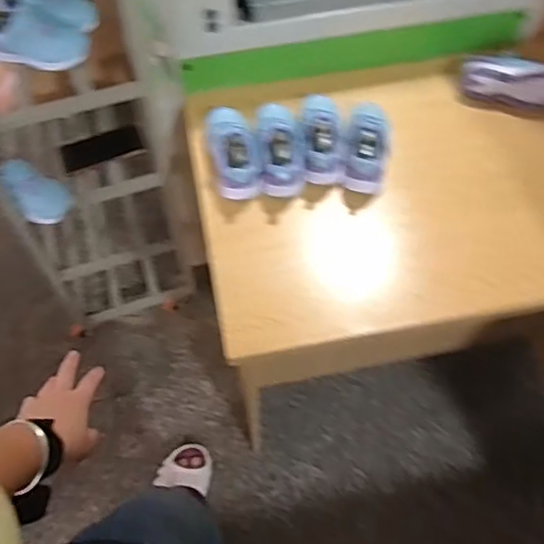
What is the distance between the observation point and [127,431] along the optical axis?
58.66 inches

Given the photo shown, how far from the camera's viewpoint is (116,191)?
41.71 inches

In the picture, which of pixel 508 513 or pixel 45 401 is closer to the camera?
pixel 45 401

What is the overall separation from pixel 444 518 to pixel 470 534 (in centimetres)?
6.2

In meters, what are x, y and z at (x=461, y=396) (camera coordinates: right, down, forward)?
(0.454, 0.284, 1.509)

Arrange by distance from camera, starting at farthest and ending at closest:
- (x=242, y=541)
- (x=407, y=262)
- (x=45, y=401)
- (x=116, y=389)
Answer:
(x=116, y=389), (x=242, y=541), (x=407, y=262), (x=45, y=401)

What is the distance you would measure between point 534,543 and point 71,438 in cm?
111.9

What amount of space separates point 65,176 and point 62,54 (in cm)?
28.2

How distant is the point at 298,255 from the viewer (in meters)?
0.826

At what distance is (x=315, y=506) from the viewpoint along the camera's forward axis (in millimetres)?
1417

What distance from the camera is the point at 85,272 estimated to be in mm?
1284

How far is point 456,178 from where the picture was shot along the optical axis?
0.852 meters

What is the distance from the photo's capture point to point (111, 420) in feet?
4.904

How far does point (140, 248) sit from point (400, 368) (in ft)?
2.417

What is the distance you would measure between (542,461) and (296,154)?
1001 mm

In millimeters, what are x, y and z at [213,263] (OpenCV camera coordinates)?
(-86, -16, 814)

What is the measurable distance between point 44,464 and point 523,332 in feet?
4.277

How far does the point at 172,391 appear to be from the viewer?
151.8 centimetres

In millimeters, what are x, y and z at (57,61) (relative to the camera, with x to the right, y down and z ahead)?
(-345, -334, 835)

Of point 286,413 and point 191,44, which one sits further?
point 286,413

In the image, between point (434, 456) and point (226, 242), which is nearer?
point (226, 242)

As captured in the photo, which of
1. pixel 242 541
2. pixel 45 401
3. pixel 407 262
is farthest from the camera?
pixel 242 541

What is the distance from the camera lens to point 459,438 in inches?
58.65
